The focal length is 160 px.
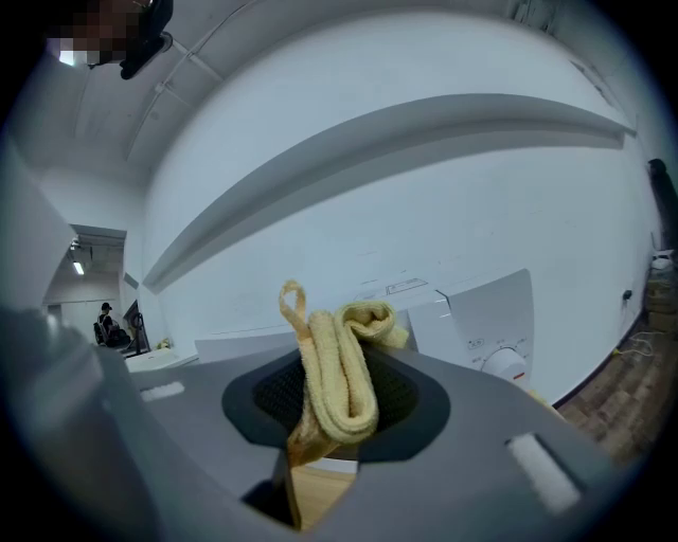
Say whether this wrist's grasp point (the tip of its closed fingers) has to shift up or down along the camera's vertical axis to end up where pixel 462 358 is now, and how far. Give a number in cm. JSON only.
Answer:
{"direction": "down", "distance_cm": 2.0}

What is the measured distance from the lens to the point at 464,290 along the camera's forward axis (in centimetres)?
10.1

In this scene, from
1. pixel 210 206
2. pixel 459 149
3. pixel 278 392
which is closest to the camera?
pixel 278 392

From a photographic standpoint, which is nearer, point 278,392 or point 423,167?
point 278,392

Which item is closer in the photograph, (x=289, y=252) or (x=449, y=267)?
(x=449, y=267)

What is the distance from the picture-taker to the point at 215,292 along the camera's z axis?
0.803 meters

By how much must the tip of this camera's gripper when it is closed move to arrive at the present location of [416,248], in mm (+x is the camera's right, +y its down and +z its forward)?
(265, -111, 393)

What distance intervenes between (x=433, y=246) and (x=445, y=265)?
7.4cm

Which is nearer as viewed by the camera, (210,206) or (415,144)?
(415,144)

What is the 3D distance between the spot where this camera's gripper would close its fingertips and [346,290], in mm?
463

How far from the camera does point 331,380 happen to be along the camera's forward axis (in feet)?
0.233

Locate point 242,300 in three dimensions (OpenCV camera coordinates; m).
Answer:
(-0.490, 0.174, 0.726)

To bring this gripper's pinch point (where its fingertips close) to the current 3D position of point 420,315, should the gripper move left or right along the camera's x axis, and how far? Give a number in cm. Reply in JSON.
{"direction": "right", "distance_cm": 6.7}

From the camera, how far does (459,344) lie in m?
0.096

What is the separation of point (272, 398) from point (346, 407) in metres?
0.037

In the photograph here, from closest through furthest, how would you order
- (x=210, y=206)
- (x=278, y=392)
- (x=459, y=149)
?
(x=278, y=392), (x=459, y=149), (x=210, y=206)

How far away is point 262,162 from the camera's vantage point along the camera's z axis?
19.37 inches

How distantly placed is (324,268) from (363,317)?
507mm

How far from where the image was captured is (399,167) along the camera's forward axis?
1.700 ft

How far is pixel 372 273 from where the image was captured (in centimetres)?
54.2

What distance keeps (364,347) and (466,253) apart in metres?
0.551

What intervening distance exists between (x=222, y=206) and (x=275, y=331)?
2.561ft

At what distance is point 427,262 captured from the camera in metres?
0.488

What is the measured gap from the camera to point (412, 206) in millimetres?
505

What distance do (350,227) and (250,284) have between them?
0.537m

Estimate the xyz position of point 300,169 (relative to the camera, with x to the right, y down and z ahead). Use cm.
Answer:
(-16.1, -39.6, 59.4)

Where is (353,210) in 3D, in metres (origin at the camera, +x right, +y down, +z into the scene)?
(0.051, -0.205, 0.568)
